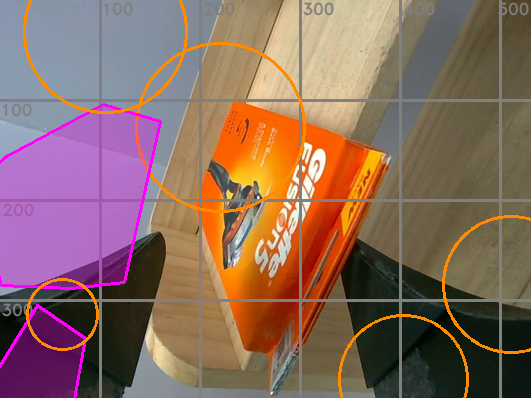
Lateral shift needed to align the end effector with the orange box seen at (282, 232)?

right: 0.5 inches

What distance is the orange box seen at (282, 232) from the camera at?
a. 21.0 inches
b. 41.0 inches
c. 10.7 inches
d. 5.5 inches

d

